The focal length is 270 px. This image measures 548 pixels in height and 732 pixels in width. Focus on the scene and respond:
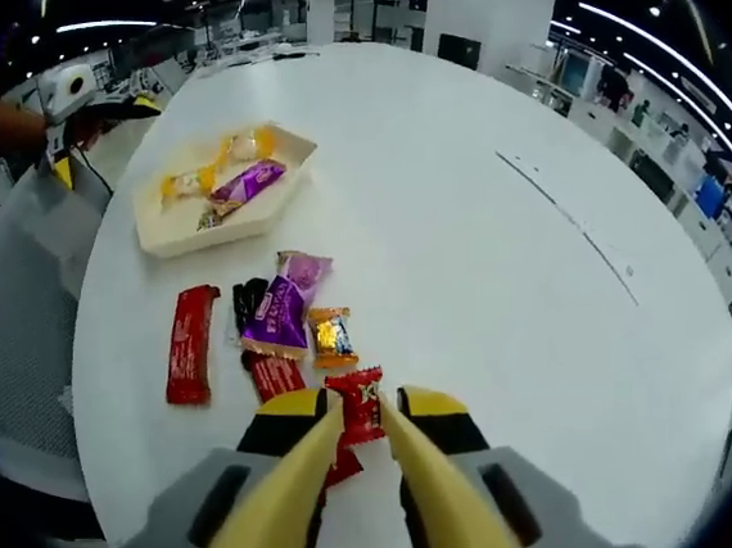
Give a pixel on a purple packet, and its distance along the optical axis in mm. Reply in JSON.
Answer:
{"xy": [283, 307], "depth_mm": 162}

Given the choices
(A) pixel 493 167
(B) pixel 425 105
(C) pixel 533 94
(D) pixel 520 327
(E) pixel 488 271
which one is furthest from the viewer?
(C) pixel 533 94

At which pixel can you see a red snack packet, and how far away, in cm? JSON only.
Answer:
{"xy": [358, 411], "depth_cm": 12.5}

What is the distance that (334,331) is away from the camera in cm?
16.5

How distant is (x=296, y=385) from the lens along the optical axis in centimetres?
14.0

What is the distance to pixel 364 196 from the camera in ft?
0.85

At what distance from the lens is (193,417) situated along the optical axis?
0.431 ft

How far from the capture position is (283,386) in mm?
139

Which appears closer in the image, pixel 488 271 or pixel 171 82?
pixel 488 271

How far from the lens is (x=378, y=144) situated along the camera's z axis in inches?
12.94

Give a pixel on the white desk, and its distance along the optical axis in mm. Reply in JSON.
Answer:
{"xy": [496, 280], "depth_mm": 206}

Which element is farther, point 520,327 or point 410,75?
point 410,75

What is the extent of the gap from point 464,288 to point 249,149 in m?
0.28

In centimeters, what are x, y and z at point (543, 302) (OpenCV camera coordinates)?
(15.1, 2.4, 19.4)

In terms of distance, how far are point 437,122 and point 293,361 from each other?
42.3 cm

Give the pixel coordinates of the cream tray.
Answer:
(170, 232)

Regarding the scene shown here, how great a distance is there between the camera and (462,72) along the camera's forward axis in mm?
775

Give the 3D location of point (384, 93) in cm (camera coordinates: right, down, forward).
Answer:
(4.0, -38.6, 48.3)

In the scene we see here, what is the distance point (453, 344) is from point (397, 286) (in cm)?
5.9

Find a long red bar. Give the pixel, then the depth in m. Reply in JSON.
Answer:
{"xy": [190, 343], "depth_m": 0.150}

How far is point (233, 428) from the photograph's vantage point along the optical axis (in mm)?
132

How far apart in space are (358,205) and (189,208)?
18.2cm
